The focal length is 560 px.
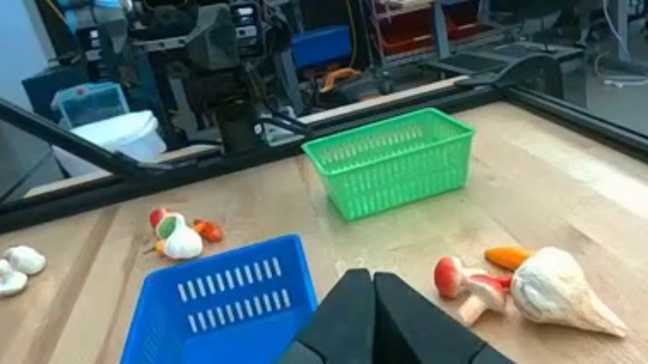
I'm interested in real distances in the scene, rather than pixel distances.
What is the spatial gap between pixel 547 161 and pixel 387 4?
2895mm

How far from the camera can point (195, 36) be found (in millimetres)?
518

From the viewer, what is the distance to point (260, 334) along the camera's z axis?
0.390 metres

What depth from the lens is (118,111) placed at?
2556 mm

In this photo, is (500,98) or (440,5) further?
(440,5)

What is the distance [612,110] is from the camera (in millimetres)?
2885

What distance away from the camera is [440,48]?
326.0 cm

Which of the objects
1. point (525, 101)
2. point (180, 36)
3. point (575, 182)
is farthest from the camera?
point (525, 101)

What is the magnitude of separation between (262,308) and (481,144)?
35.3 cm

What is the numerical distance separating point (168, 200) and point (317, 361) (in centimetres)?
66.0

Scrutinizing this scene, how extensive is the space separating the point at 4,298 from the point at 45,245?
0.378ft

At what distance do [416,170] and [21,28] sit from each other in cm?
421.9

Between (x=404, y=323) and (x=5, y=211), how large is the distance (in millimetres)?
795

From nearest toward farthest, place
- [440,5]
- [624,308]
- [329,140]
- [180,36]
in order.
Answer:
[624,308] → [180,36] → [329,140] → [440,5]

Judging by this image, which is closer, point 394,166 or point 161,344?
point 161,344

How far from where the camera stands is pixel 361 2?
12.501ft

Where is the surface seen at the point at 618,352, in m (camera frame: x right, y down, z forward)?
(0.165, 0.096, 0.307)

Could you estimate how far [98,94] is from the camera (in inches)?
100.91

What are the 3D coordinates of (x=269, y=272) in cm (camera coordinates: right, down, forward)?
(-3.9, 6.5, 39.9)

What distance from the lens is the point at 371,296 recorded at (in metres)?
0.092

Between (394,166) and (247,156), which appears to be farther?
(247,156)

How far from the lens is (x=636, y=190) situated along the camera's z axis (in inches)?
18.37

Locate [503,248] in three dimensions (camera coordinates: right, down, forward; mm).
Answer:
(133, 50, 412)
